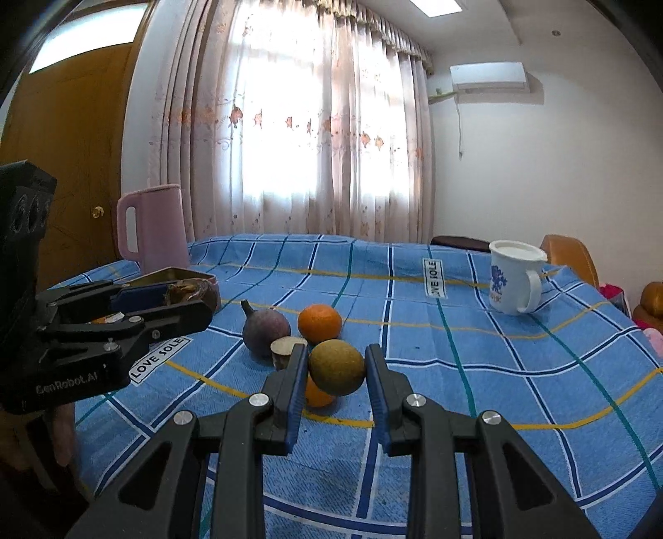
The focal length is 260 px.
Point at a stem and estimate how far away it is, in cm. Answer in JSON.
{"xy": [247, 309], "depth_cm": 23.9}
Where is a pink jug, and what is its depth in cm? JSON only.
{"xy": [153, 226], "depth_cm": 47.6}
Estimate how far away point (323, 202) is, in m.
1.533
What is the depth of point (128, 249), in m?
0.453
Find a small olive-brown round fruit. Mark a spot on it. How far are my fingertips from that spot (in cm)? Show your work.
Where the fingertips would meet: at (336, 355), depth ≈ 12.9 cm
Small olive-brown round fruit: at (337, 365), depth ≈ 10.6 cm
Forward = object depth - fingertip depth = 10.6 - 12.9 = -2.3 cm
Right of the fingertips ≈ 0.0 cm
Down from the fingertips ≈ -0.2 cm
Total distance = sqrt(forward^2 + right^2 + down^2) = sqrt((-2.3)^2 + 0.0^2 + (-0.2)^2) = 2.3 cm
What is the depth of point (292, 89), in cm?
118.0
